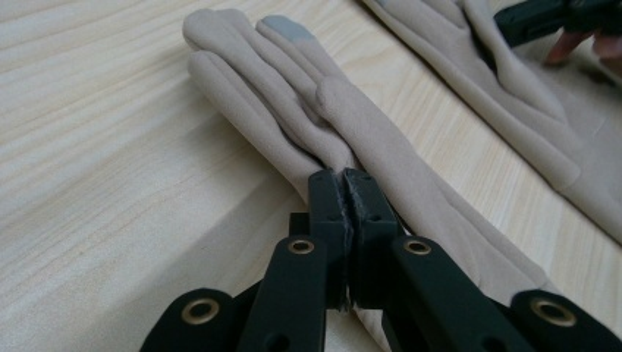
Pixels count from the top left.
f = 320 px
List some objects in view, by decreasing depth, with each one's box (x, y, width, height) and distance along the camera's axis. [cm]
beige fabric glove: [364, 0, 258, 243], 21.3 cm
beige fabric glove: [183, 10, 372, 294], 13.9 cm

